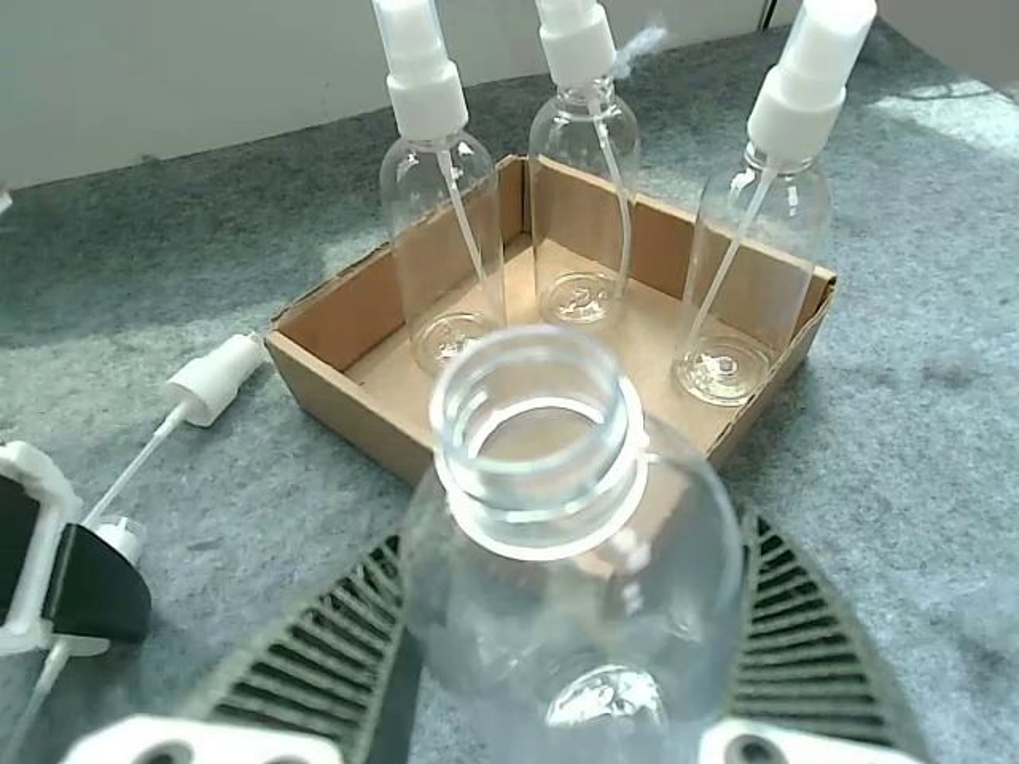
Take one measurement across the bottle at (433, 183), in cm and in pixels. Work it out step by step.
Real size ≈ 3.9 cm
Opposite edges: (381, 188), (497, 179)
Size in the image = √((497 − 381)² + (188 − 179)²) = 116 px
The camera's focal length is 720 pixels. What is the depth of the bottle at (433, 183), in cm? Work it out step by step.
Distance = focal length × real size ÷ size in the image = 720 × 3.9 ÷ 116 = 24.2 cm
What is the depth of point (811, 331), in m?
0.274
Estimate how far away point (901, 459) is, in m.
0.267
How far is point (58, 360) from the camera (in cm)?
31.8
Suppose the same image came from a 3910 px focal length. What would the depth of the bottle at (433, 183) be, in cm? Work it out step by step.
Distance = focal length × real size ÷ size in the image = 3910 × 3.9 ÷ 116 = 131.5 cm
